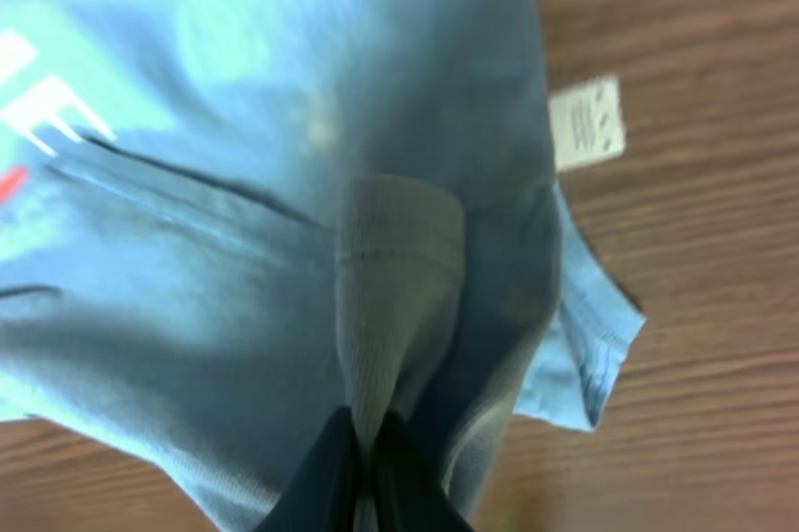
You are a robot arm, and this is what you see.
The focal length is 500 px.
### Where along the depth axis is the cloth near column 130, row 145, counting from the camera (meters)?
~0.174 m

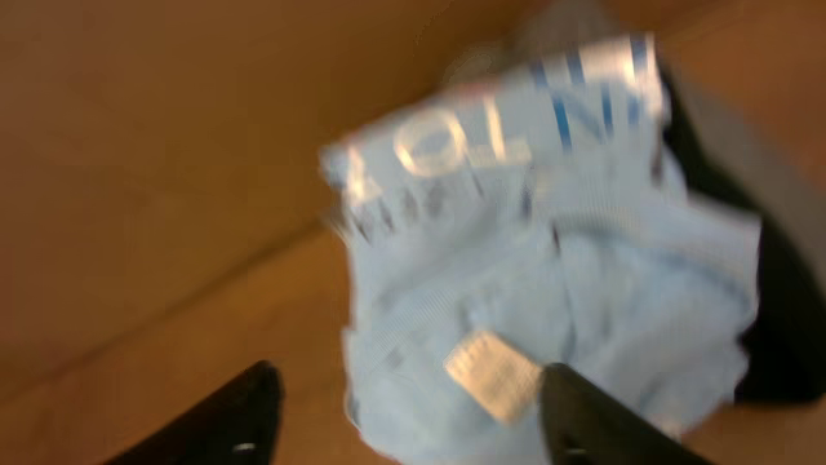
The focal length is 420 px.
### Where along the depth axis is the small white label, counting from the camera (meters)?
~0.203 m

